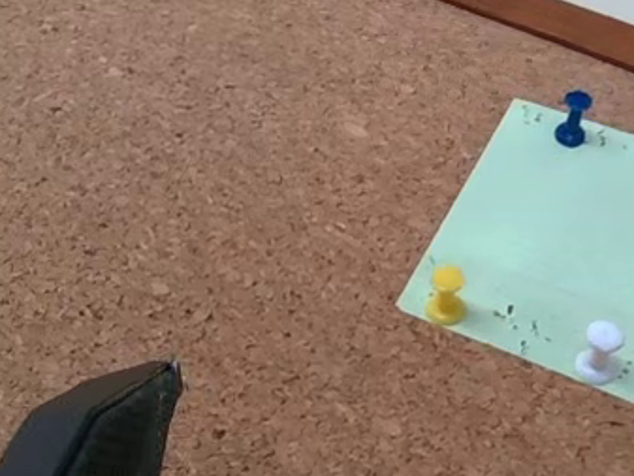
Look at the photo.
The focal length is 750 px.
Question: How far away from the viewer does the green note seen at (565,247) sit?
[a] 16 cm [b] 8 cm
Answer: a

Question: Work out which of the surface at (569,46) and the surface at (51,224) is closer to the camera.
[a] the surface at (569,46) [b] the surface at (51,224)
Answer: b

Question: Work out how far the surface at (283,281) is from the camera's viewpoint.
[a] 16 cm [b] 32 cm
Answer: a

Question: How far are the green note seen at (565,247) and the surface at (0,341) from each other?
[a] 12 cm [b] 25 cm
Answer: a

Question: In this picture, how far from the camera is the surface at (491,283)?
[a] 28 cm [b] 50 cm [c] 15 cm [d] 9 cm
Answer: c

